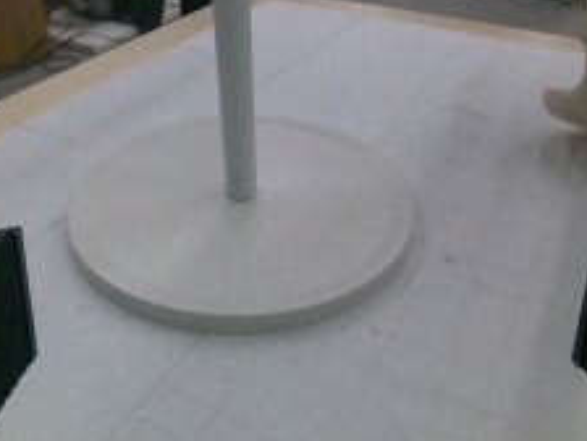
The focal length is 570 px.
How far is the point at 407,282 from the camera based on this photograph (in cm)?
31.4

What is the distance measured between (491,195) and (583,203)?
0.057 m

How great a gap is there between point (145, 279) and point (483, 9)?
297.7cm

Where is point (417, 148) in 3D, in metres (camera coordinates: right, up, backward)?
(0.091, 0.053, -0.431)

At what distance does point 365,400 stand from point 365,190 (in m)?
0.149

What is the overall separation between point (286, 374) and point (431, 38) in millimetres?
475

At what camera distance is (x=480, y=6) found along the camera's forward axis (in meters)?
2.904

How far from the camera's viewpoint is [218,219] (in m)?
0.332

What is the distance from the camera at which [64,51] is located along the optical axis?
2249mm

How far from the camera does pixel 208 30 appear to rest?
631mm

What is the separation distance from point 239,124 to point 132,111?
0.612ft

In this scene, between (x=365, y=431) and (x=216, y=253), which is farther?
(x=216, y=253)

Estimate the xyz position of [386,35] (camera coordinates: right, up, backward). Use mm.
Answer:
(100, 202, -632)

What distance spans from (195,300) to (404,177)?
0.606ft

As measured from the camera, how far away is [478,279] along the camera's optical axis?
318 millimetres

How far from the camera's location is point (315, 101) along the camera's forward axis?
1.604 feet

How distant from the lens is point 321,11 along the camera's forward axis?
27.10 inches

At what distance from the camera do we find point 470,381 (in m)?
0.264

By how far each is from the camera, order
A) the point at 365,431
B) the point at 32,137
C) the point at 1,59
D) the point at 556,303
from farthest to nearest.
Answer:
the point at 1,59
the point at 32,137
the point at 556,303
the point at 365,431

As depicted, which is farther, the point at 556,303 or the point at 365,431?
the point at 556,303

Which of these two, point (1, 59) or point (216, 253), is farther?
point (1, 59)

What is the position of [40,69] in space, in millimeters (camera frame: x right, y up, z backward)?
(-969, 578, -2102)

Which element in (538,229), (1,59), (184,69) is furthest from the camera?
(1,59)
